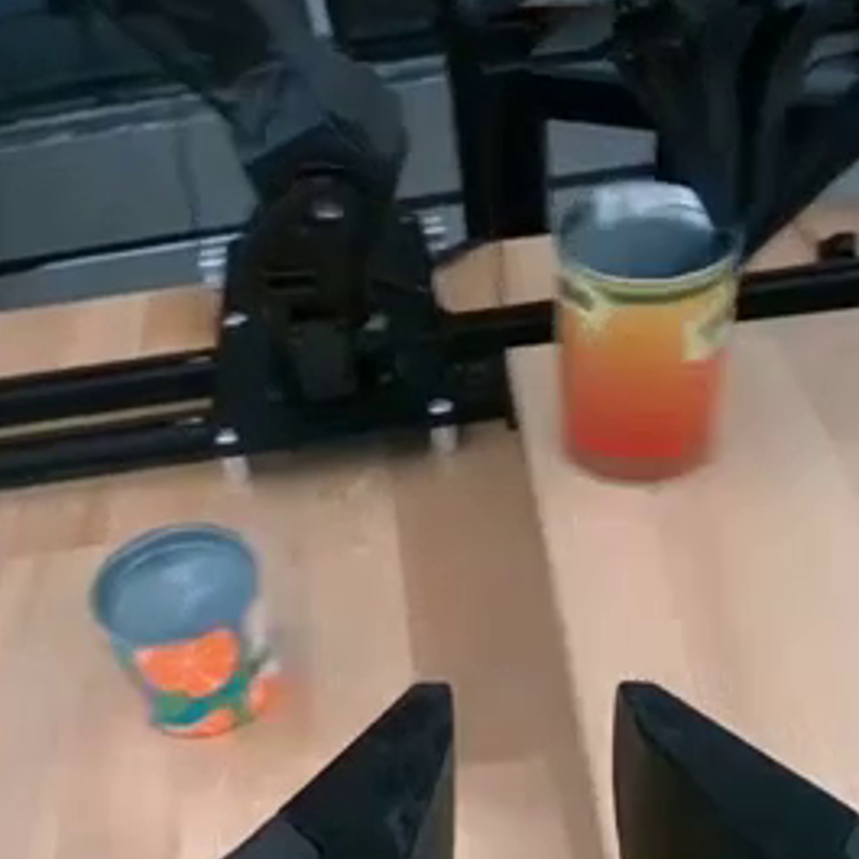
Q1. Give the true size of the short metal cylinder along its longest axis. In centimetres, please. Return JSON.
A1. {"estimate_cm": 11.3}

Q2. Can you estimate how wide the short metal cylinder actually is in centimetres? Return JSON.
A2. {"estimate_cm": 6.4}

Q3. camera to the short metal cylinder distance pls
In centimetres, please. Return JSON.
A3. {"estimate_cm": 38.1}

